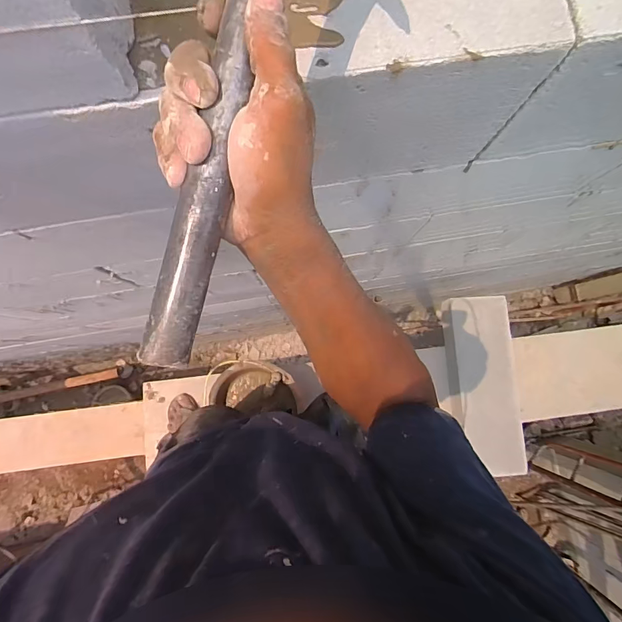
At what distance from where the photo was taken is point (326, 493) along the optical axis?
10.20 inches

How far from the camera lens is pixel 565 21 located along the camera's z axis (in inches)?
12.13

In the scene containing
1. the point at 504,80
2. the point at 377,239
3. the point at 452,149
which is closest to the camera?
the point at 504,80

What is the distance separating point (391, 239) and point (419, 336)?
1.808m

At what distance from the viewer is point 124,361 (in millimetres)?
2526

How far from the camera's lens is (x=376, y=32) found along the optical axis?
0.302m

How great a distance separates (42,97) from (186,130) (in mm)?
169

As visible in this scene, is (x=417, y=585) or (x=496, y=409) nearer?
(x=417, y=585)

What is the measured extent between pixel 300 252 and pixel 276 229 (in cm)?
2.2

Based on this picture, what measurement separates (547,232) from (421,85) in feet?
2.584

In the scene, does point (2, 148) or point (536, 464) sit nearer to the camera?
point (2, 148)

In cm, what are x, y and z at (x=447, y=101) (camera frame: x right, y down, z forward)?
(12.0, -18.4, 35.1)

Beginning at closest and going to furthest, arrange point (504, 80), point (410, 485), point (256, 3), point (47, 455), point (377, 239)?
1. point (256, 3)
2. point (410, 485)
3. point (504, 80)
4. point (377, 239)
5. point (47, 455)

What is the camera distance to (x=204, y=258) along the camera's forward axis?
0.657ft

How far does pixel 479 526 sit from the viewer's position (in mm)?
228

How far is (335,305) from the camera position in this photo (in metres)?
0.262

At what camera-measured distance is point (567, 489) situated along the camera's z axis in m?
2.207

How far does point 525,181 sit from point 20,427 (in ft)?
4.963

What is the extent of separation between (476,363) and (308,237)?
1.177 meters

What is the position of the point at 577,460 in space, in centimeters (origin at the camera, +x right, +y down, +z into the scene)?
(139.6, 78.2, 208.8)

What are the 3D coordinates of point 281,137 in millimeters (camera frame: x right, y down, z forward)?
(-13, -78, 180)

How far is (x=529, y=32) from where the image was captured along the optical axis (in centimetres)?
30.6

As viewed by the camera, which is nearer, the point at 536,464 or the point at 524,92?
the point at 524,92
